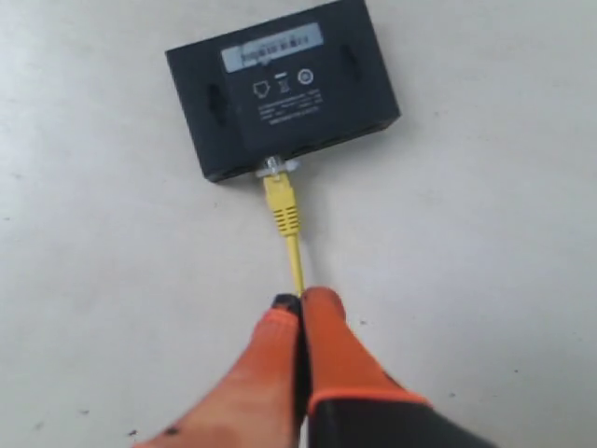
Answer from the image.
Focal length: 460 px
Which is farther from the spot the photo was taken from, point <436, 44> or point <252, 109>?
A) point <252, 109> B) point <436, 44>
B) point <436, 44>
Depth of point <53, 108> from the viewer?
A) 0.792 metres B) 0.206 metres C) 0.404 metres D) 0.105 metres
B) 0.206 metres
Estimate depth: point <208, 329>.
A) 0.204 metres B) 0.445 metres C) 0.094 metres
A) 0.204 metres
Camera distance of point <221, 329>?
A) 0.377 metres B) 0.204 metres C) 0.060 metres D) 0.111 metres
B) 0.204 metres
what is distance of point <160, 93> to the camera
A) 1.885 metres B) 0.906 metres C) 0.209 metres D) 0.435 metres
C) 0.209 metres
